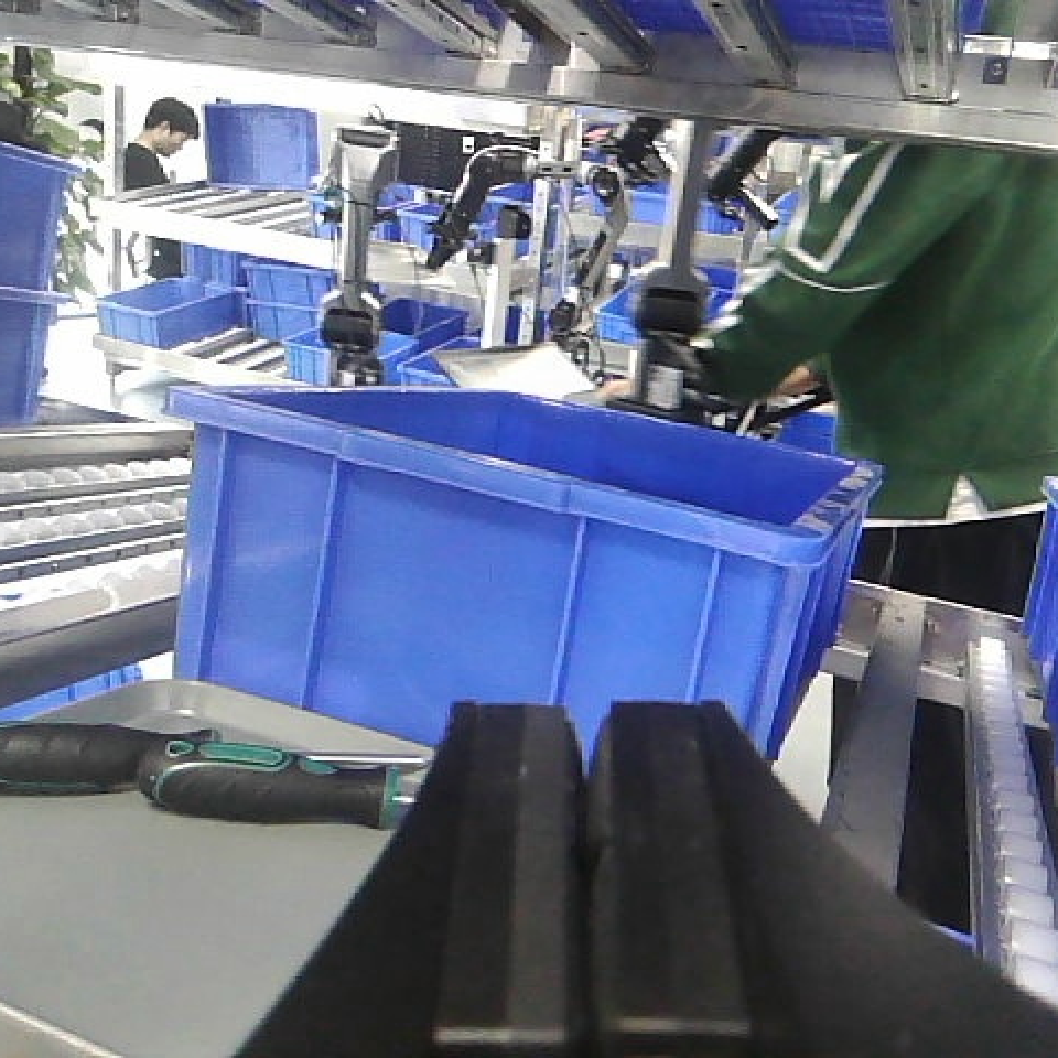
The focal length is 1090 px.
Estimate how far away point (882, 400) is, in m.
1.302
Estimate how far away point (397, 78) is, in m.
1.137
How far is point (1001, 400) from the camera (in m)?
1.233
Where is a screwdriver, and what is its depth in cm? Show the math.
Location: (219, 781)
Edges: (270, 820), (279, 750)
Size in the image = sqrt((279 - 270)**2 + (820 - 750)**2) = 71 px
Actual size ~ 2.9 cm
Distance from the camera = focal length * actual size / size in the image = 1090 * 2.9 / 71 = 44.5 cm
